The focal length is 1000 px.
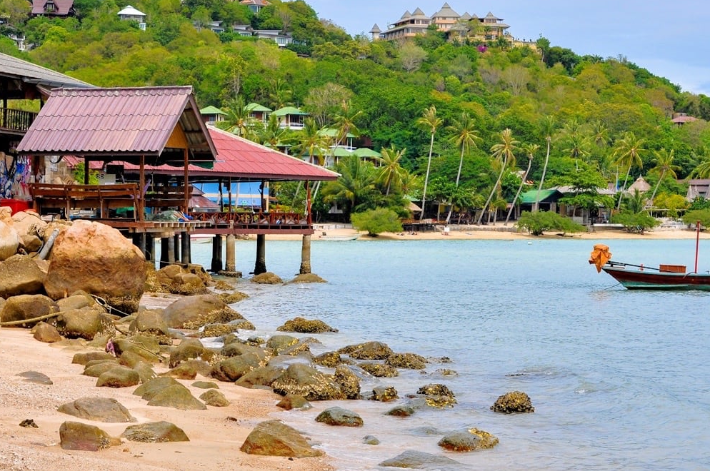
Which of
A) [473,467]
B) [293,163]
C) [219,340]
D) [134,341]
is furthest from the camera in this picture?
[293,163]

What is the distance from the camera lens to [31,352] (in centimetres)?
1370

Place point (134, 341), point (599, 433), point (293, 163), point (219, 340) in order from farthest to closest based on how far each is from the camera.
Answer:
point (293, 163), point (219, 340), point (134, 341), point (599, 433)

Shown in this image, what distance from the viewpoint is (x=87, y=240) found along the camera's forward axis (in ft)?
61.3

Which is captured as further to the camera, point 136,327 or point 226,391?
point 136,327

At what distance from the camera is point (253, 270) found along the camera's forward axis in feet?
139

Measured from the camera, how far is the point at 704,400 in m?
16.3

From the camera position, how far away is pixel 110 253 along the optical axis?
19.0 metres

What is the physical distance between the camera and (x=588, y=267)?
54.5 m

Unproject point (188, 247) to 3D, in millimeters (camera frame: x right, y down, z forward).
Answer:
(-5424, 408, 32638)

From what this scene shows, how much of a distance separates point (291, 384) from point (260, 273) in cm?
2358

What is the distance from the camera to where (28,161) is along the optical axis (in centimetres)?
3408

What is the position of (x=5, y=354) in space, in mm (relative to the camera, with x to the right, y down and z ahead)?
(-4569, 1554, 13053)

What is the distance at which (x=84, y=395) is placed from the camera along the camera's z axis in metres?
11.4

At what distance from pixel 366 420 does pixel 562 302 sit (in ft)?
75.5

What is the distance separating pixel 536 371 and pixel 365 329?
257 inches

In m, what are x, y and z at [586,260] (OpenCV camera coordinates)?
(14.17, 1.55, 61.90)

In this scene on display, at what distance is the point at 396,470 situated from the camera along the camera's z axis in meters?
10.3

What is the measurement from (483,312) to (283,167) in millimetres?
9557

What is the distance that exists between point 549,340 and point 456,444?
13.0 meters

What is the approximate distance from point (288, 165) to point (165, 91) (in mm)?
9225

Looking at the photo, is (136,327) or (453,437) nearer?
(453,437)

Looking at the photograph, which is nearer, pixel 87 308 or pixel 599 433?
pixel 599 433
